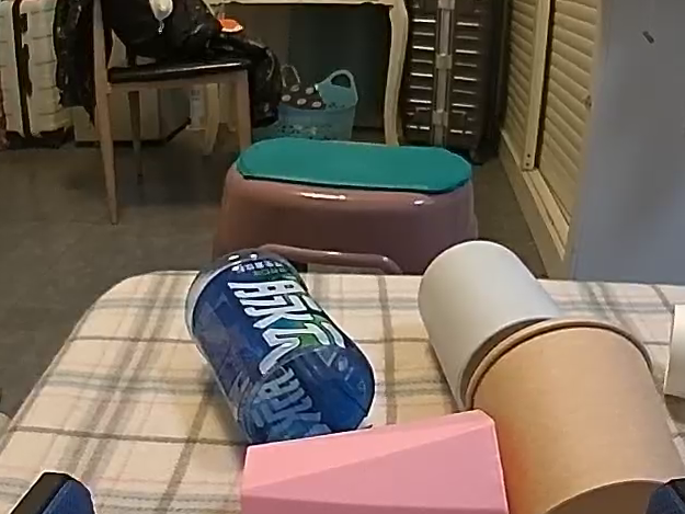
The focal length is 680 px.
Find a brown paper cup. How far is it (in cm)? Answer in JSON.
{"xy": [580, 461], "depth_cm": 22.6}
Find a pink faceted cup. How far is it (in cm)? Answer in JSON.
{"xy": [377, 511], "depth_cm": 23.3}
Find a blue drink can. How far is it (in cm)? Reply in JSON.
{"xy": [284, 352], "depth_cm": 29.1}
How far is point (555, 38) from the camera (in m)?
1.856
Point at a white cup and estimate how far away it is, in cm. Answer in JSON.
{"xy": [481, 308], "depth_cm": 33.2}
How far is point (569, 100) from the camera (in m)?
1.695
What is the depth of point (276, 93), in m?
1.844
